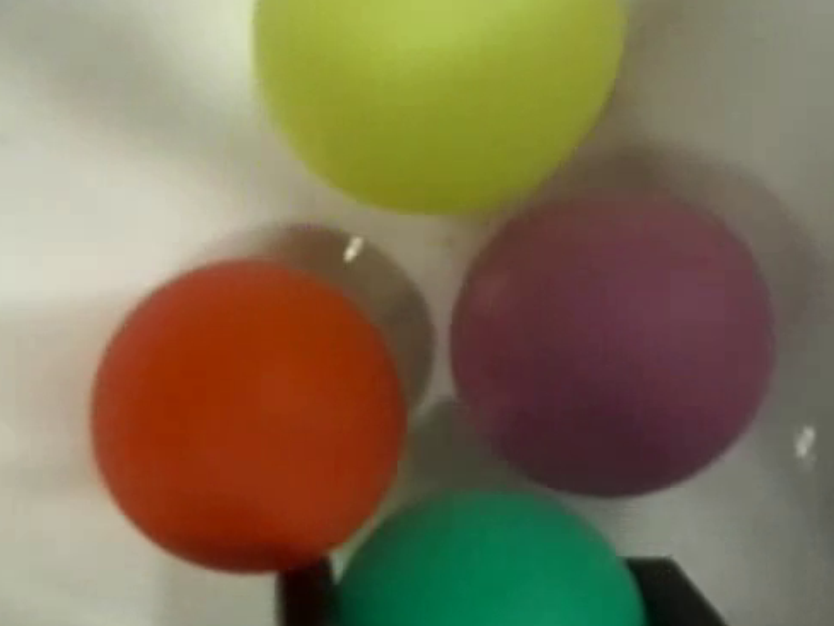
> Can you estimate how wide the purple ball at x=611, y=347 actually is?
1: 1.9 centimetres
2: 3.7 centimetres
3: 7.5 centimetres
2
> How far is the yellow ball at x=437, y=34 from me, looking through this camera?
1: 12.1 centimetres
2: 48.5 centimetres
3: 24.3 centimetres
1
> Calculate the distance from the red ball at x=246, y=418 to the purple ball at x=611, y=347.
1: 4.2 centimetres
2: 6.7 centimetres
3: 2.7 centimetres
1
